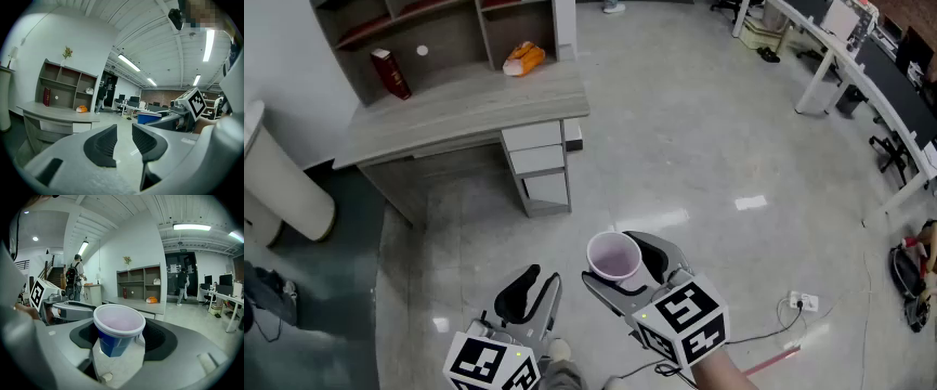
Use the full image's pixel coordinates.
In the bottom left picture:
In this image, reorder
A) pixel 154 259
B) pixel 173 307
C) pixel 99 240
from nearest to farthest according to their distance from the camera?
1. pixel 154 259
2. pixel 99 240
3. pixel 173 307

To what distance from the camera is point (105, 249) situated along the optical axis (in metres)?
1.645

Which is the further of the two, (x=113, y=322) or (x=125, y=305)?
(x=125, y=305)

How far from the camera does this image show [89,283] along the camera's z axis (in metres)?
2.004

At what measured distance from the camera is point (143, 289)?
104.2 cm

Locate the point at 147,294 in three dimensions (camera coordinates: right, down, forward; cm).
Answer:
(45.6, 5.5, 101.4)

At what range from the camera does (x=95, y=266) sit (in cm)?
215.7

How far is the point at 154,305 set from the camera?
2.370 feet

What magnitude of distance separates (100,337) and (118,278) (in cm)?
130.5

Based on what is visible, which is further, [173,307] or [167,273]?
[167,273]

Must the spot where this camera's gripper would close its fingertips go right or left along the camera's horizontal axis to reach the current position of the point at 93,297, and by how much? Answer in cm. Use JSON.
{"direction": "left", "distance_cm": 77.2}

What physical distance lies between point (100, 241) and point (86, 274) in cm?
193.6

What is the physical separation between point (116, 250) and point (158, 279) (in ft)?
4.330

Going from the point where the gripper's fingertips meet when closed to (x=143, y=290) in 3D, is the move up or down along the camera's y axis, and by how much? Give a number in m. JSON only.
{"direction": "up", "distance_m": 0.069}

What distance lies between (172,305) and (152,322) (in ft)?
10.740

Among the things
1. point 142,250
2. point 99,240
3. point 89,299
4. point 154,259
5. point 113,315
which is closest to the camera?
point 113,315

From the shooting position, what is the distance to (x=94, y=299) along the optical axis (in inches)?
58.29

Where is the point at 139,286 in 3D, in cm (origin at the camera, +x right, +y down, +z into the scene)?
(33.3, -9.1, 109.4)

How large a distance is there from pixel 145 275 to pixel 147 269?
132mm

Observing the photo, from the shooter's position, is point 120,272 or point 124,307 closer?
point 124,307

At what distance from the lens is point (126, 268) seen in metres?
1.225

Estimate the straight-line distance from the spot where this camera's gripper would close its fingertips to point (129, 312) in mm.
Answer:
28

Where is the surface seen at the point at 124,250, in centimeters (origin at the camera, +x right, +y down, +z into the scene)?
(5.2, -94.6, 119.6)

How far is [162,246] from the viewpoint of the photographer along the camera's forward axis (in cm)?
70.6

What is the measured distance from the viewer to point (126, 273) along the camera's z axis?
123.4 cm

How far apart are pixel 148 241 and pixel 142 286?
2.908 feet

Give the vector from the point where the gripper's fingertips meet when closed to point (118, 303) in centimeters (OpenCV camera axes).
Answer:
(-5.6, 14.3, 81.0)
